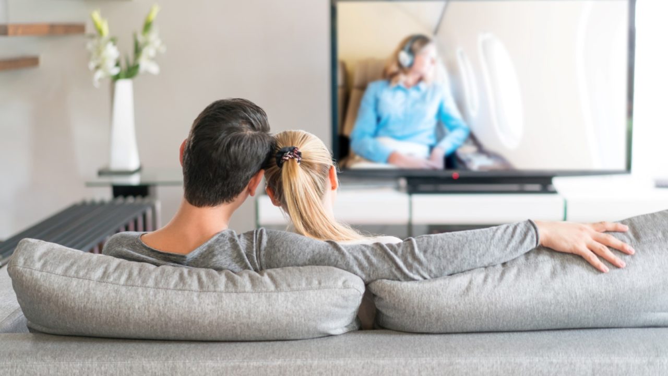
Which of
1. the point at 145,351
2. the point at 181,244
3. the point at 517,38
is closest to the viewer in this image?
the point at 145,351

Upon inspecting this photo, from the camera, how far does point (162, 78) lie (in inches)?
162

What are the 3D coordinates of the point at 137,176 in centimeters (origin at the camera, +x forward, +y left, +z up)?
(379, 100, 6)

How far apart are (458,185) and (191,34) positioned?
5.43 feet

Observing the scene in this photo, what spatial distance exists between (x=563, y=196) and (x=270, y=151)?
8.20 ft

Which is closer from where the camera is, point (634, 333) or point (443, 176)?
point (634, 333)

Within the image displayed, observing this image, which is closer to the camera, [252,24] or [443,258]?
[443,258]

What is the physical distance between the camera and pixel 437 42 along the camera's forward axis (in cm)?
373

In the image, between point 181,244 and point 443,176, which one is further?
point 443,176

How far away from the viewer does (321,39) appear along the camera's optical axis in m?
4.04

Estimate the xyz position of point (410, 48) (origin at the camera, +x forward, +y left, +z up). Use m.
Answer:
(3.74, -0.38, 0.70)

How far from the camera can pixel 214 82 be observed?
4.09 m

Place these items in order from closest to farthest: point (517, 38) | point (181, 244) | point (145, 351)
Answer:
point (145, 351)
point (181, 244)
point (517, 38)

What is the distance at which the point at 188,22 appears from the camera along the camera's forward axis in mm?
4059

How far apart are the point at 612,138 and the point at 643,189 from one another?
32cm

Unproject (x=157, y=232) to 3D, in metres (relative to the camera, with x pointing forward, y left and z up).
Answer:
(1.47, 0.35, -0.09)

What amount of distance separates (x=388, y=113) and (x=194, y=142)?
242 centimetres

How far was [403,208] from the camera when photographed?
370cm

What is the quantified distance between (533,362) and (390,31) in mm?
2757

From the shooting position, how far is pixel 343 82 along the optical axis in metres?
3.78

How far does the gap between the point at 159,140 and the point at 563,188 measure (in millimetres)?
2197

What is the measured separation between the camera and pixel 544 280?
126 centimetres

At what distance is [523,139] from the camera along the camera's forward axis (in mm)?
3773
